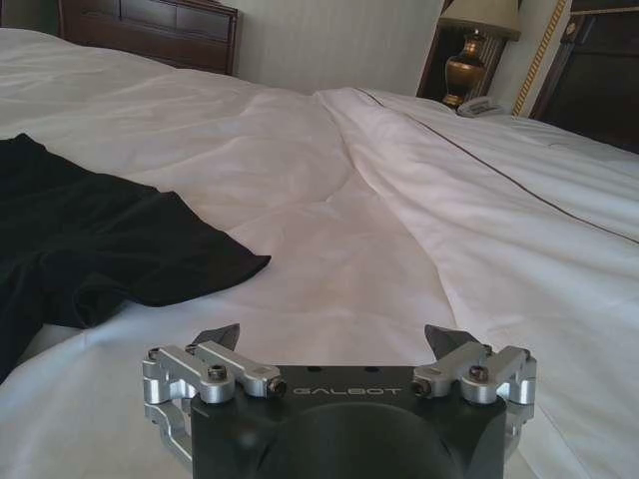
Question: Which is nearer to the camera, would you say: point 493,252 or point 279,60?
A. point 279,60
B. point 493,252
Answer: B.

Question: What is the direct line distance between point 279,60 and point 362,108?
A. 2.49 metres
B. 6.43 metres
C. 10.32 metres
D. 4.00 metres
Answer: A.

Question: Q: distance between point 242,41 and point 493,252?
A. 0.71 metres
B. 6.97 metres
C. 3.25 metres
D. 1.52 metres
Answer: C.

Question: How far back from point 362,108 is point 242,41 along the optical axis?
A. 2.09 metres
B. 1.33 metres
Answer: A.

Question: please estimate depth for point 136,220
A. 0.37 metres
B. 0.98 metres
C. 0.61 metres
Answer: A.

Question: Point 449,34 nearer to the lens than point 518,307?
A. No
B. Yes
Answer: A.

Question: Any idea how far point 449,34 is from point 136,220?
A. 6.28 metres
B. 3.31 metres
Answer: B.

